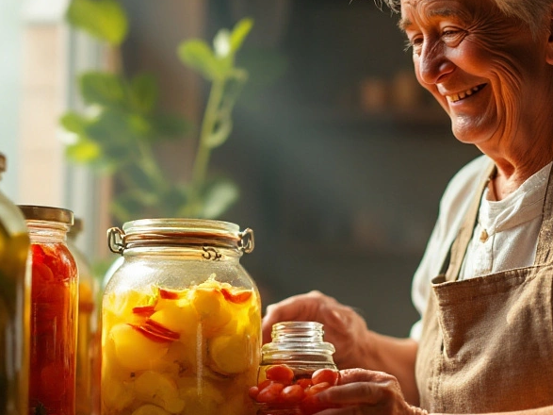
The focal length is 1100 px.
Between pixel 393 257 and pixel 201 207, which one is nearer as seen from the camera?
pixel 201 207

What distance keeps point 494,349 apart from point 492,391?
5 centimetres

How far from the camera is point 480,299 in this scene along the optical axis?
1.32m

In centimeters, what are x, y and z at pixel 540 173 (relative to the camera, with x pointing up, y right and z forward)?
(4, 33, 137)

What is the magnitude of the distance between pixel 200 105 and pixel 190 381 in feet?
5.81

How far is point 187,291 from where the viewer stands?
1.19m

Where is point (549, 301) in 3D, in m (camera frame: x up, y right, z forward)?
(-0.10, 0.31, 1.23)

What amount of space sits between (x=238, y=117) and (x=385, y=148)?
64 centimetres

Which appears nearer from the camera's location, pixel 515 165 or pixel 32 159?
pixel 515 165

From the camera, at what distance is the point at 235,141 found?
322 cm

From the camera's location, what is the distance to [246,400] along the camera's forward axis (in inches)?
47.6

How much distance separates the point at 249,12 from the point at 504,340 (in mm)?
1991

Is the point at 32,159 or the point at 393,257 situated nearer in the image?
the point at 32,159

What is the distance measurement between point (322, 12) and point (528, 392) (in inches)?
103

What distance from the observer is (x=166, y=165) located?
2.83 m

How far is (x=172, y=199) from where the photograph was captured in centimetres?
253

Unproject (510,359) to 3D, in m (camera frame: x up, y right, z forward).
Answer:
(-0.17, 0.27, 1.26)

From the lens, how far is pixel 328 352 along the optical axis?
1.30 metres

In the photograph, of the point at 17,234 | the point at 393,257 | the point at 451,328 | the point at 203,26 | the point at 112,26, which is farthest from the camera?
the point at 393,257

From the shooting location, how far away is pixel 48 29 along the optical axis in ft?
8.32

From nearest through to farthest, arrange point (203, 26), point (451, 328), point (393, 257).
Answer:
point (451, 328), point (203, 26), point (393, 257)

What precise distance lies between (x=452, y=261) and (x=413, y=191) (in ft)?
6.97

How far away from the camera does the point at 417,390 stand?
1585 millimetres
